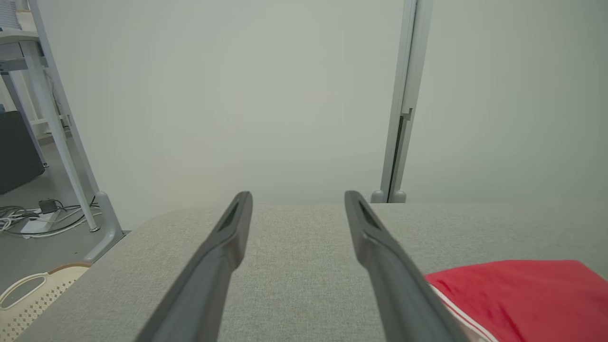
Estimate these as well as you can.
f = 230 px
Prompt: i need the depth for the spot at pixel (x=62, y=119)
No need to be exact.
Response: Around 77cm.

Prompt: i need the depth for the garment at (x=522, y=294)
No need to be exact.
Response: Around 20cm.

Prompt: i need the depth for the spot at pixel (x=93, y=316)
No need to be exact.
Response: Around 24cm.

